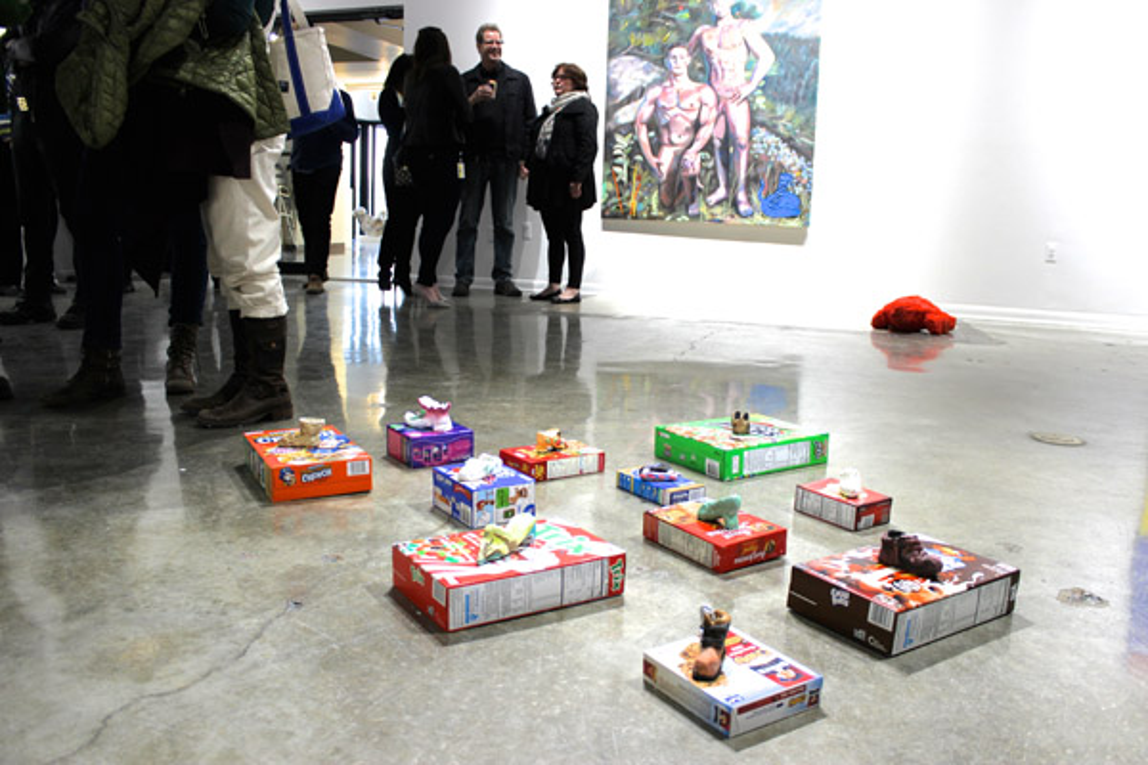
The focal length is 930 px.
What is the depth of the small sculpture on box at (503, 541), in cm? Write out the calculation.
Opposite edges: (478, 562), (534, 516)
True span ≈ 11.2 cm
Span in the image = √((534 - 478)² + (562 - 516)²) = 72 px
Depth = focal length · true span / span in the image = 930 · 11.2 / 72 = 144.7 cm
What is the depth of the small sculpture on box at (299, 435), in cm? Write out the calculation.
Opposite edges: (279, 440), (320, 440)
True span ≈ 8.8 cm
Span in the image = 320 - 279 = 41 px
Depth = focal length · true span / span in the image = 930 · 8.8 / 41 = 199.6 cm
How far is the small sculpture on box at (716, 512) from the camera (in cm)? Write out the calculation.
Opposite edges: (697, 512), (739, 512)
True span ≈ 7.3 cm
Span in the image = 739 - 697 = 42 px
Depth = focal length · true span / span in the image = 930 · 7.3 / 42 = 161.6 cm
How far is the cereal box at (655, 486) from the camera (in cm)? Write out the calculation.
Opposite edges: (616, 484), (705, 489)
True span ≈ 18.2 cm
Span in the image = √((705 - 616)² + (489 - 484)²) = 89 px
Depth = focal length · true span / span in the image = 930 · 18.2 / 89 = 190.2 cm
